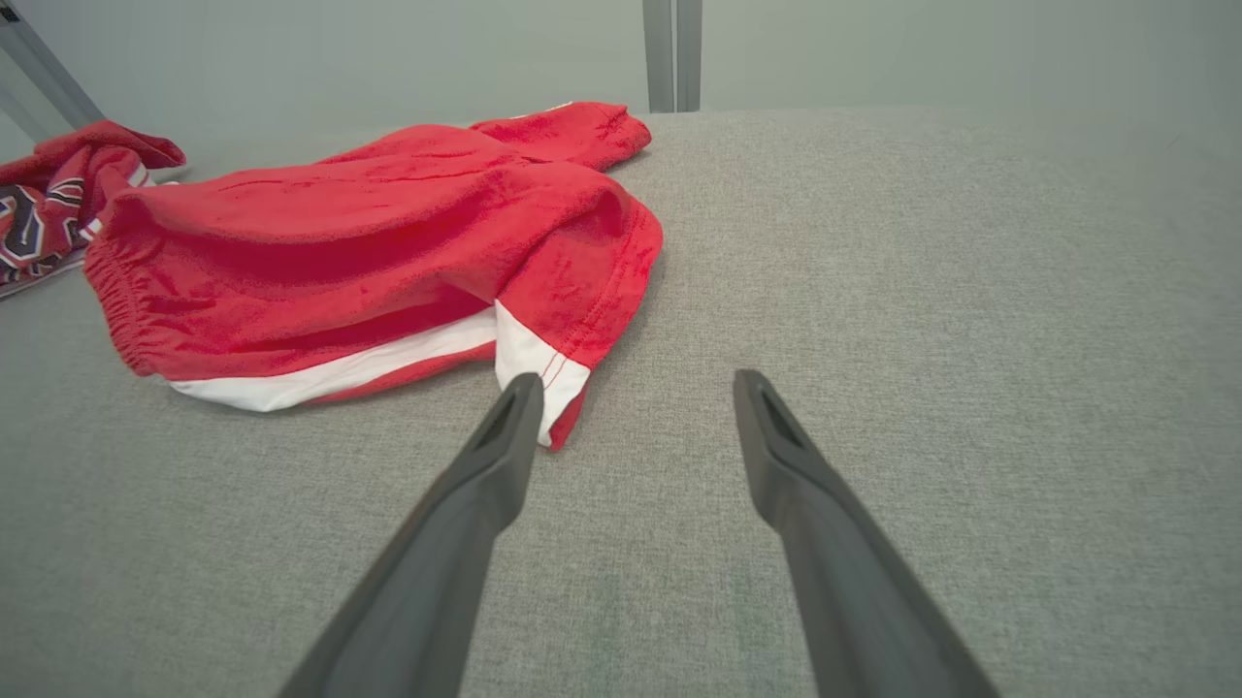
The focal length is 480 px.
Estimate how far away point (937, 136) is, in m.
0.351
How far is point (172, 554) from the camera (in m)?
0.203
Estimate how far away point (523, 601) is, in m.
0.178
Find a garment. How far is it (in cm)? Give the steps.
Location: (308, 282)
Opposite edges: (114, 341), (651, 263)
Apparent size = √((651 − 114)² + (341 − 263)²) = 543 px
Physical size ≈ 26.6 cm
Depth = focal length × physical size / apparent size = 480 × 26.6 / 543 = 23.5 cm
